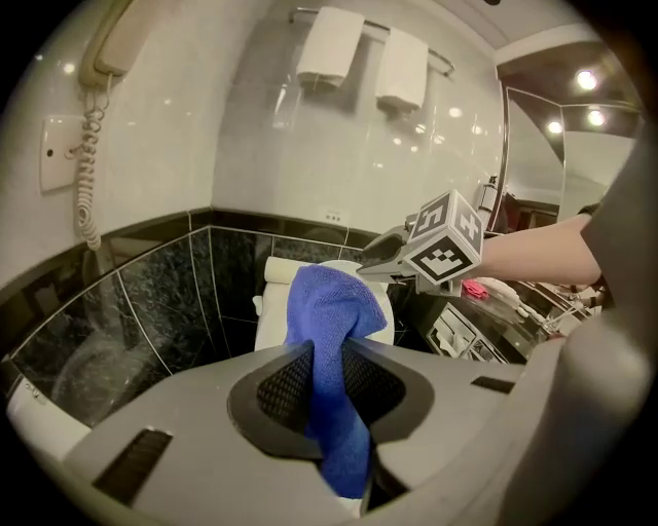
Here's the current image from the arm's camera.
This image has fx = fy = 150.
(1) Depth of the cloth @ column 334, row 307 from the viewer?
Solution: 9.8 centimetres.
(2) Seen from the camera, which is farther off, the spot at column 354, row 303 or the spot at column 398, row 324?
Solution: The spot at column 398, row 324.
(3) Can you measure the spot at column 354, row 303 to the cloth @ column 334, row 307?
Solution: 1.4 centimetres.
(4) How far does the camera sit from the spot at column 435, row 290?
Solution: 18.7 centimetres.
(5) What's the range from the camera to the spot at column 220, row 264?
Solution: 51.0 centimetres.
